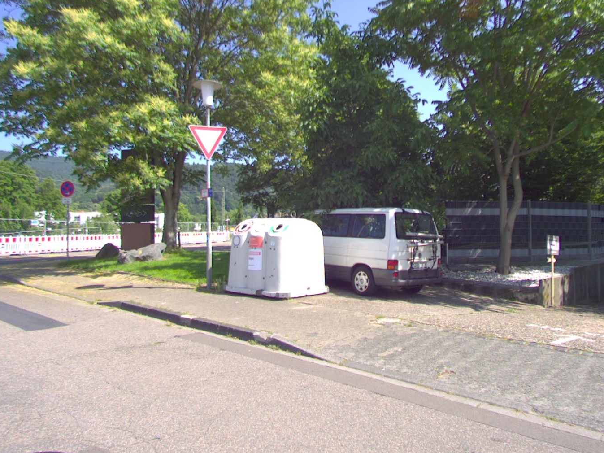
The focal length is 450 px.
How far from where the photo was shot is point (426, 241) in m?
9.23

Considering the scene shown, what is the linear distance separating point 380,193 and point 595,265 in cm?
672

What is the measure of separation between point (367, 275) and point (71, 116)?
1023cm

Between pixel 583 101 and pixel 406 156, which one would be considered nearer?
pixel 406 156

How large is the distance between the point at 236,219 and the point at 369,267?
57.6 meters

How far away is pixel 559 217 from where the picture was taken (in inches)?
528

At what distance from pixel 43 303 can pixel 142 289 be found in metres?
1.98

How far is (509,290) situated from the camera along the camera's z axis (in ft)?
35.3

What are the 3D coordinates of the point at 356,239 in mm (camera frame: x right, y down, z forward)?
(1166, 263, 9558)

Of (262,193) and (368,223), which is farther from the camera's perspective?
(262,193)

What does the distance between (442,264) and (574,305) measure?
4.37 m

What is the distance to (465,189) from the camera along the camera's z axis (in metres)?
17.4

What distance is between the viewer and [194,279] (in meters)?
11.2

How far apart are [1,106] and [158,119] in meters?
8.05

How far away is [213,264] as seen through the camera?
14.0 meters

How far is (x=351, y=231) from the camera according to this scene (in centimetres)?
978

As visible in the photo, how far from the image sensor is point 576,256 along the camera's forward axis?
44.9 feet

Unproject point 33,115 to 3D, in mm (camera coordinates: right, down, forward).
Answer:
(-7949, -3195, 13506)

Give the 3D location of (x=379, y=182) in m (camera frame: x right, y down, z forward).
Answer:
(2.04, -1.13, 11.63)

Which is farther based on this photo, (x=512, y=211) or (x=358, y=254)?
(x=512, y=211)

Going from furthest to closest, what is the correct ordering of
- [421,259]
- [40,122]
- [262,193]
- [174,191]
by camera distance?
1. [262,193]
2. [174,191]
3. [40,122]
4. [421,259]

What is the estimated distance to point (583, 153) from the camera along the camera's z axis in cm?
1837

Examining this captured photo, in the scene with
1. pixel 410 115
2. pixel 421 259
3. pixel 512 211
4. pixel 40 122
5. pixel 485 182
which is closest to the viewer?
pixel 421 259
